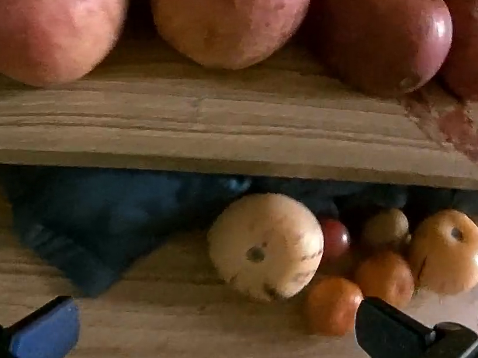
Query: If the pale speckled round fruit located at column 265, row 247 is tapped gently on its right side as the camera sees it, so it shifts a bit, are the yellow apple located at column 448, row 251 and the pale speckled round fruit located at column 265, row 247 further apart or closer together afterwards?
a: closer together b: further apart
Result: b
Query: If the yellow apple located at column 448, row 251 slid into the pale speckled round fruit located at column 265, row 247, which way would the pale speckled round fruit located at column 265, row 247 get knocked from the camera's view, left or right?
a: left b: right
Result: a
